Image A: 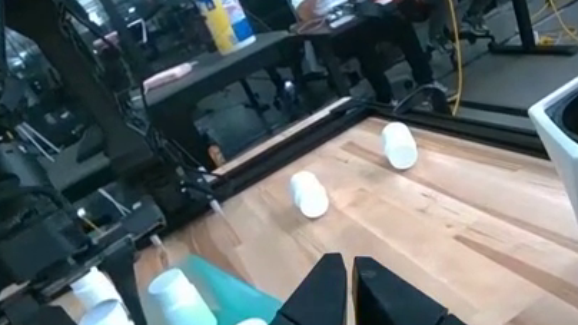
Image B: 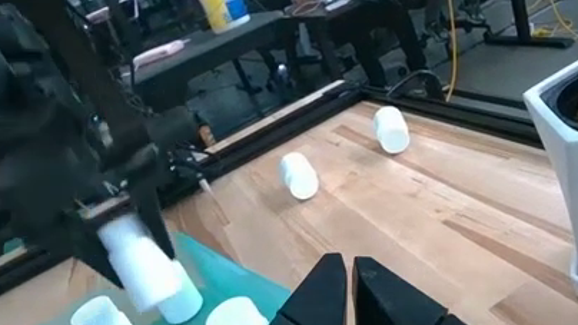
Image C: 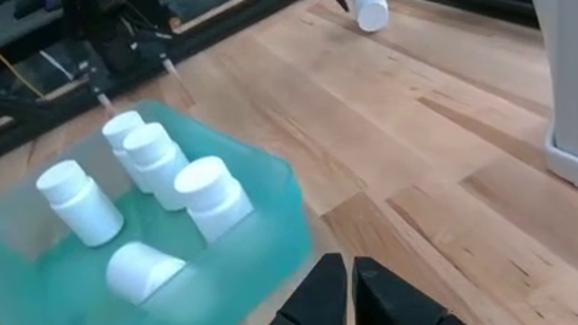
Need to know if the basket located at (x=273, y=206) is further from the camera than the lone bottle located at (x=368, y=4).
no
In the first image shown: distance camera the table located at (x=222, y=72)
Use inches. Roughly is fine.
approx. 49 in
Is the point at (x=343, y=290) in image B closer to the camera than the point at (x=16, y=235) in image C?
yes
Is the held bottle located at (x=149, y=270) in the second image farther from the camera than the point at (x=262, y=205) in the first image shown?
no
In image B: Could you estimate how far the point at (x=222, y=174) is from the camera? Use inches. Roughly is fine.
approx. 31 in
